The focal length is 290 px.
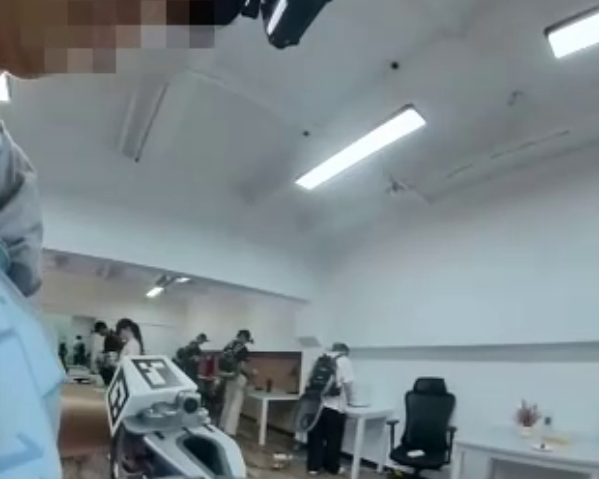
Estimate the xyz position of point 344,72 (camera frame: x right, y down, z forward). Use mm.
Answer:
(398, -1303, 2360)

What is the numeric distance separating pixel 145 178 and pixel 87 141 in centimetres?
73.5

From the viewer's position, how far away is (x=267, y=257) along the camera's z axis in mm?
3733

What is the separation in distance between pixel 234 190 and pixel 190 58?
1740 millimetres

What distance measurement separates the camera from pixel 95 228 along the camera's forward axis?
2.450m

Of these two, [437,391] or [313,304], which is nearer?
[437,391]

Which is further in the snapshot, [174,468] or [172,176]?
[172,176]

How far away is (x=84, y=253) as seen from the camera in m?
2.303

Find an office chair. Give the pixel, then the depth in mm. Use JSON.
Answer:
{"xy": [424, 422], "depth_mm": 2583}

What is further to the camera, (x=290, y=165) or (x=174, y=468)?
(x=290, y=165)

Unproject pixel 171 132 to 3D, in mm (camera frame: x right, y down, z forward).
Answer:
(-1142, -1076, 2656)

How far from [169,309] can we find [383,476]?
4115 mm

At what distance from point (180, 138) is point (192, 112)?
352mm

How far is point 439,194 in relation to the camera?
3.308 metres

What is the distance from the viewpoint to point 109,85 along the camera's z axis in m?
2.147

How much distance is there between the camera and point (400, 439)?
8.842ft

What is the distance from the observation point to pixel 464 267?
2.945 meters

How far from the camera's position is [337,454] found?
2.613 meters
